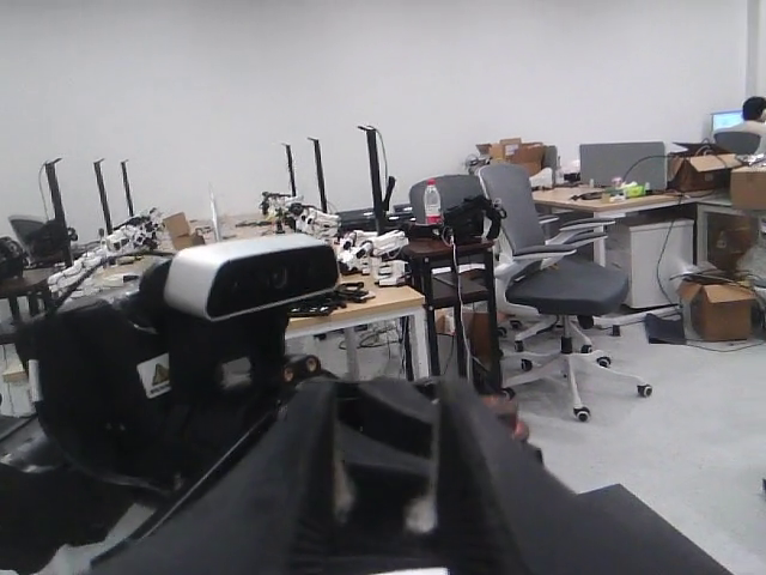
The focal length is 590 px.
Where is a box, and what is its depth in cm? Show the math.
Location: (716, 308)
Opposite edges: (714, 341), (717, 283)
Size in the image = sqrt((717 - 714)^2 + (341 - 283)^2) = 58 px
Real size: about 30.1 cm
Depth = focal length * real size / size in the image = 590 * 30.1 / 58 = 306.2 cm
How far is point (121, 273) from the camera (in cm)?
274.8
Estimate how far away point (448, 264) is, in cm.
218.9
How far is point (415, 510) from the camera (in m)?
0.172
